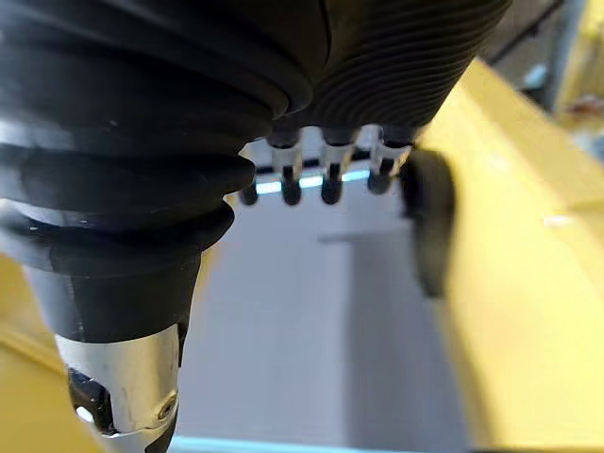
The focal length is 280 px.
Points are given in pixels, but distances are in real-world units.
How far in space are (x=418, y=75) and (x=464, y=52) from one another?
12mm

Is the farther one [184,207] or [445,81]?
[445,81]

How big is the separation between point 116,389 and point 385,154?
0.465ft

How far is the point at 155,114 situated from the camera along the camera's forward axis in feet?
0.153

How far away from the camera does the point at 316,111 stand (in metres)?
0.097

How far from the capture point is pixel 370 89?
84 mm

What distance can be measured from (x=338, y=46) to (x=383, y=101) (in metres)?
0.029

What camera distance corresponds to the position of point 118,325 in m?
0.071

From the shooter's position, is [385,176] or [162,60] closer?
[162,60]

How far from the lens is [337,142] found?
139 mm

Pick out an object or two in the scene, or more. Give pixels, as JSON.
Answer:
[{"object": "housing", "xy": [429, 222]}]

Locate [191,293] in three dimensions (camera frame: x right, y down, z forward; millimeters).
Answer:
(-32, 17, 88)

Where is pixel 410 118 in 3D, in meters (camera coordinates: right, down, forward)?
(0.040, -0.042, 0.100)

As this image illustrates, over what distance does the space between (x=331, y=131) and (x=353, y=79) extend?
0.038 metres

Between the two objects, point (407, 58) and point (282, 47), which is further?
point (407, 58)

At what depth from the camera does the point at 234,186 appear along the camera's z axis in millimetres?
70

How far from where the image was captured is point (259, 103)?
61 millimetres

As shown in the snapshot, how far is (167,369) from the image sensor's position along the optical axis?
90 mm
